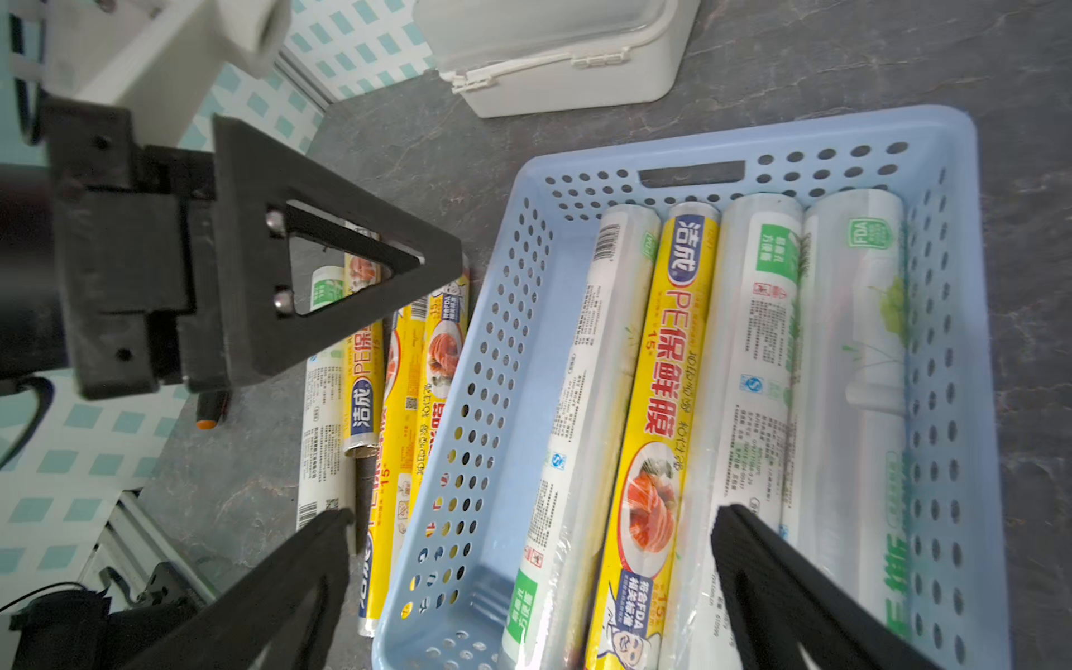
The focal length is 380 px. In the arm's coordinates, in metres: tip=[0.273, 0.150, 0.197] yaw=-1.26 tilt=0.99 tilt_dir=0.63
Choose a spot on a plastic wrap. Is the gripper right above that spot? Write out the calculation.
Plastic wrap: at (545, 631)
Spot straight below the gripper: (644, 531)
Offset right in the image ≈ -0.062 m
Offset up in the image ≈ -0.049 m
Image right, in the arm's axes = (cos(yaw), sin(yaw)) = (cos(-1.26), sin(-1.26)) = (0.306, -0.952)
Image up, in the arm's axes = (-sin(yaw), cos(yaw)) = (0.952, 0.306)
Move = offset right * image right + offset up * image up = -0.062 * (0.306, -0.952) + (-0.049) * (0.952, 0.306) = (-0.066, 0.044) m
Goal = tip + move = (0.273, 0.150) + (-0.066, 0.044) = (0.207, 0.194) m
Distance to move = sqrt((-0.066)^2 + 0.044^2) = 0.079 m
Lined up (within 0.02 m)? 0.079 >= 0.02, so no
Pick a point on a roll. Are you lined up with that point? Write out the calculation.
Roll: at (645, 503)
Spot straight below the gripper: (644, 531)
Offset right in the image ≈ 0.002 m
Offset up in the image ≈ 0.014 m
Image right, in the arm's axes = (cos(yaw), sin(yaw)) = (cos(-1.26), sin(-1.26)) = (0.306, -0.952)
Image up, in the arm's axes = (-sin(yaw), cos(yaw)) = (0.952, 0.306)
Move = offset right * image right + offset up * image up = 0.002 * (0.306, -0.952) + 0.014 * (0.952, 0.306) = (0.014, 0.002) m
Goal = tip + move = (0.273, 0.150) + (0.014, 0.002) = (0.287, 0.152) m
Distance to move = sqrt(0.014^2 + 0.002^2) = 0.014 m
Lined up (within 0.02 m)? 0.014 < 0.02, so yes
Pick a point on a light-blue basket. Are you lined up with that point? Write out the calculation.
Light-blue basket: at (906, 149)
Spot straight below the gripper: (644, 531)
Offset right in the image ≈ 0.165 m
Offset up in the image ≈ 0.172 m
Image right, in the arm's axes = (cos(yaw), sin(yaw)) = (cos(-1.26), sin(-1.26)) = (0.306, -0.952)
Image up, in the arm's axes = (-sin(yaw), cos(yaw)) = (0.952, 0.306)
Move = offset right * image right + offset up * image up = 0.165 * (0.306, -0.952) + 0.172 * (0.952, 0.306) = (0.214, -0.104) m
Goal = tip + move = (0.273, 0.150) + (0.214, -0.104) = (0.487, 0.046) m
Distance to move = sqrt(0.214^2 + (-0.104)^2) = 0.238 m
Lined up (within 0.02 m)? 0.238 >= 0.02, so no
